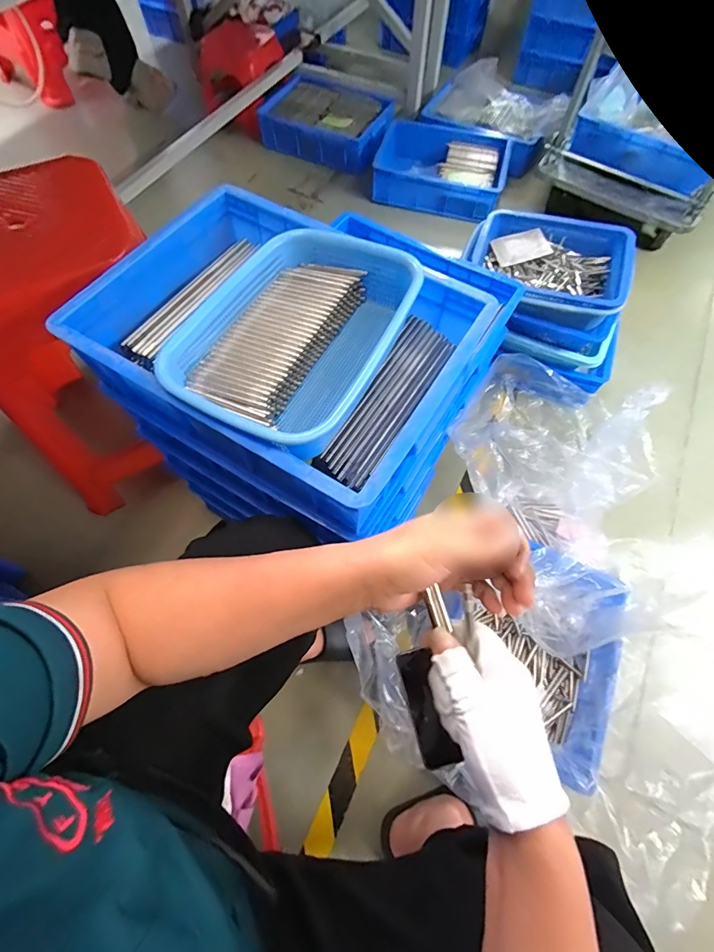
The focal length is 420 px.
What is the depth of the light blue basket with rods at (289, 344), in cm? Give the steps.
Edge pixels: (344, 234), (230, 426)
True size ≈ 26.0 cm
Size in the image = √((344 - 230)² + (426 - 234)²) = 223 px
Depth = focal length · true size / size in the image = 420 · 26.0 / 223 = 49.0 cm
